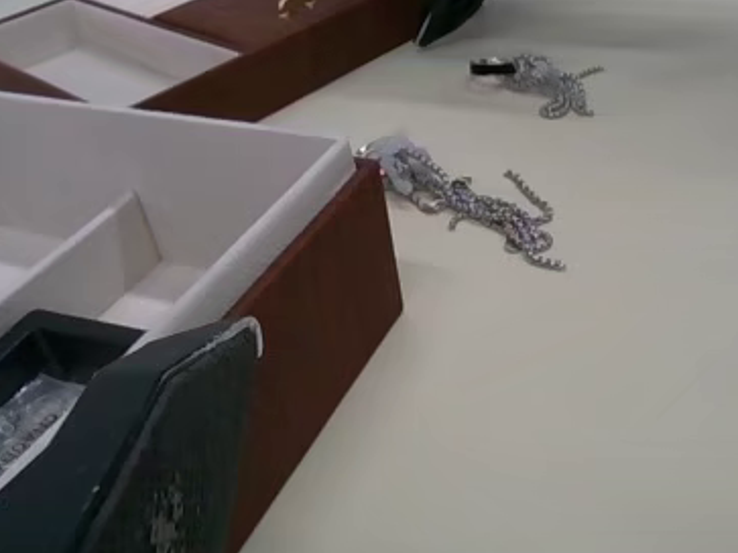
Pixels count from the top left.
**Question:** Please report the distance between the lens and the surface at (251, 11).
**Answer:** 14.5 in

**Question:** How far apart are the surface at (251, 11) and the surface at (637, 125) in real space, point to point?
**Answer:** 7.2 in

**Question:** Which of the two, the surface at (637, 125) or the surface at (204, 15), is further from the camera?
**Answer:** the surface at (204, 15)

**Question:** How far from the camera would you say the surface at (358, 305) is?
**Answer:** 8.3 in

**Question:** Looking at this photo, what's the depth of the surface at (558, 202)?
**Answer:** 10.3 in

